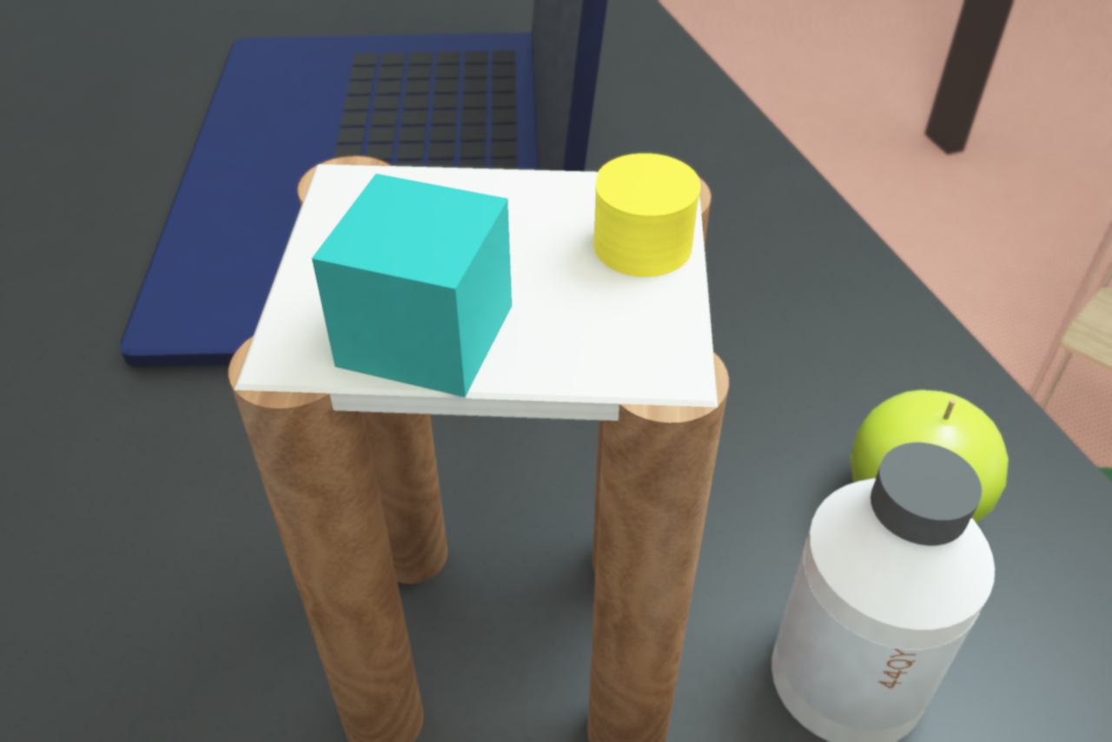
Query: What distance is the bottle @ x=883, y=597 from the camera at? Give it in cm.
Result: It's roughly 31.4 centimeters from the lens.
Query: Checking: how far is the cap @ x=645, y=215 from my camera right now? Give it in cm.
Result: Approximately 25.3 centimeters.
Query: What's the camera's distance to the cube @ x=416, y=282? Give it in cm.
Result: About 21.6 centimeters from the camera.
